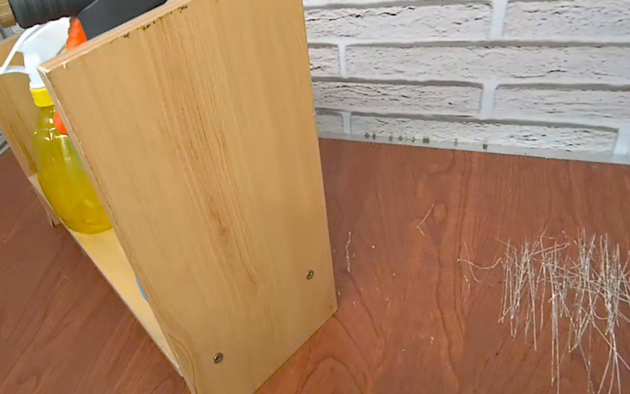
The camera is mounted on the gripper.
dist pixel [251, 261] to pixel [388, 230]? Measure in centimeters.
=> 22.6 cm.
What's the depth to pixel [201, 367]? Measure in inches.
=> 13.0 in.
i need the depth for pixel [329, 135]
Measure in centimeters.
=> 69.6 cm.
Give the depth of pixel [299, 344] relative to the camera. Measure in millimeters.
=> 419 mm.
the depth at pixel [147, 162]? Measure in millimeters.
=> 233 mm.
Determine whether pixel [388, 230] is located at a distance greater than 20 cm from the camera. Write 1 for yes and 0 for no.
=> 1
